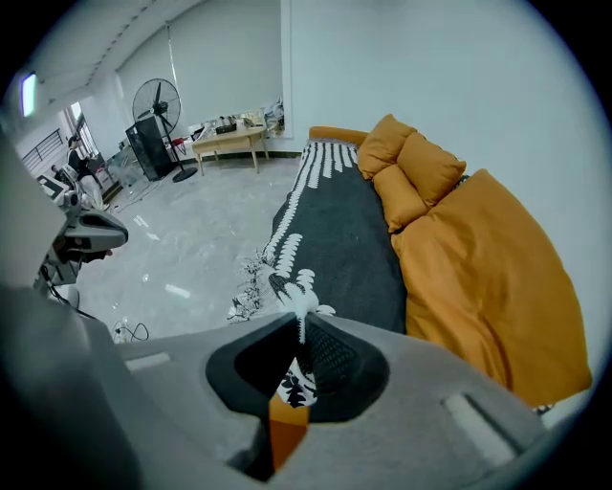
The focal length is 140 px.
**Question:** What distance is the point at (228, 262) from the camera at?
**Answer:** About 0.84m from the camera.

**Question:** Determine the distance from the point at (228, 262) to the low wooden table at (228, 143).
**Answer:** 1.32m

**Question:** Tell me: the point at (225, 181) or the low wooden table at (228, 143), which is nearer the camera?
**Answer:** Going with the low wooden table at (228, 143).

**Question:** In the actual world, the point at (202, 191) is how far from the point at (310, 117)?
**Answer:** Just about 1.49m.

